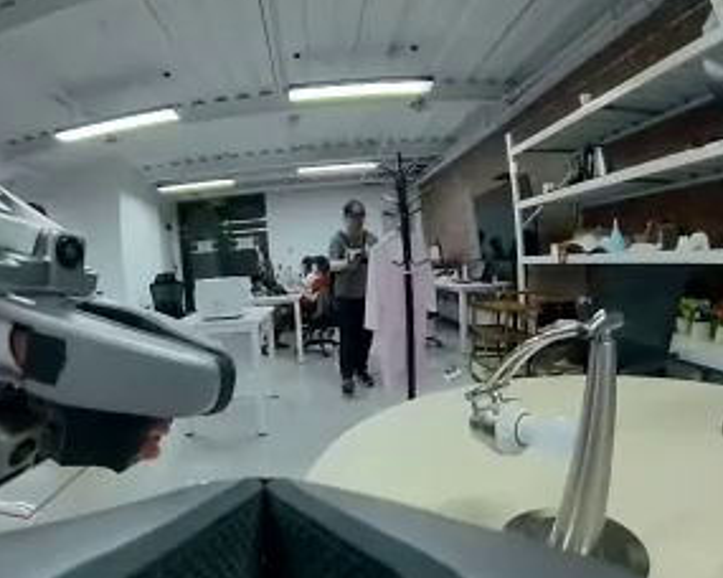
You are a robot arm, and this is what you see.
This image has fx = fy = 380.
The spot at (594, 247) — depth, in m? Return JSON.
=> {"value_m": 2.28}
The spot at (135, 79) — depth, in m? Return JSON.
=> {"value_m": 2.69}
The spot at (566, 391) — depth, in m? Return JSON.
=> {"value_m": 0.82}
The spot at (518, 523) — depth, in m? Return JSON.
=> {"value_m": 0.36}
